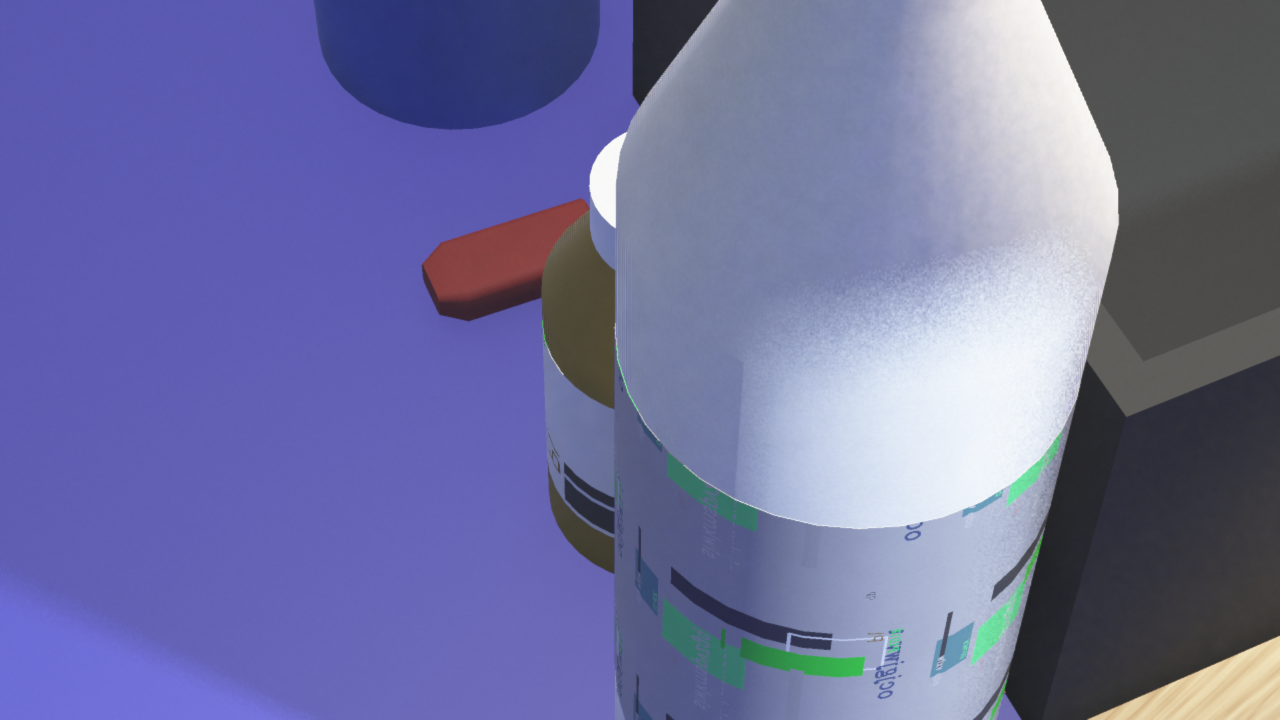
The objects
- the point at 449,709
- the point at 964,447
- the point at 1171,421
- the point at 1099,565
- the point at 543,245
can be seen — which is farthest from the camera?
the point at 543,245

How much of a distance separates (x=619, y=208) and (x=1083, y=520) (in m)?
0.136

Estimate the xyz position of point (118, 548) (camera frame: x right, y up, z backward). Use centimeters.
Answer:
(-11.5, -4.1, -57.4)

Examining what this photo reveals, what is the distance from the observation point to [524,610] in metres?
0.566

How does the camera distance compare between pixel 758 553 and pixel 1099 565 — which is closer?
pixel 758 553

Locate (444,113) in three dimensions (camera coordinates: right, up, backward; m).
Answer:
(-0.048, 0.061, -0.642)

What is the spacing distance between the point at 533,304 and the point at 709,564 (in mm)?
199

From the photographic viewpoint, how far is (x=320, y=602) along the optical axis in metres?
0.567

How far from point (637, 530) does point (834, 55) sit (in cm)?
12.0

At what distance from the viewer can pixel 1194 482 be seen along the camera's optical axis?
1.587 feet

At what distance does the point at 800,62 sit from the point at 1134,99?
1.039 feet

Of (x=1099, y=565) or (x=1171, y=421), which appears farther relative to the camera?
(x=1099, y=565)

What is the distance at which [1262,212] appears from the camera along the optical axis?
0.629 m

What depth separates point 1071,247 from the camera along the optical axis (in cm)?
37.6

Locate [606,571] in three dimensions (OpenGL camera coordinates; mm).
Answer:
(-7, -46, -572)

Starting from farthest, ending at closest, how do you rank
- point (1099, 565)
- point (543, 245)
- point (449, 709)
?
point (543, 245)
point (449, 709)
point (1099, 565)

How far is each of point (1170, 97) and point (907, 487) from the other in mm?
286

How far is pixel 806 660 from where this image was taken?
436 mm

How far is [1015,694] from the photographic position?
1.801 feet

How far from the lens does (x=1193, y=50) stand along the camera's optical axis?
0.660 meters

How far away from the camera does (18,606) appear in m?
0.565

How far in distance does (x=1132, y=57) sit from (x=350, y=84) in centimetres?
19.7
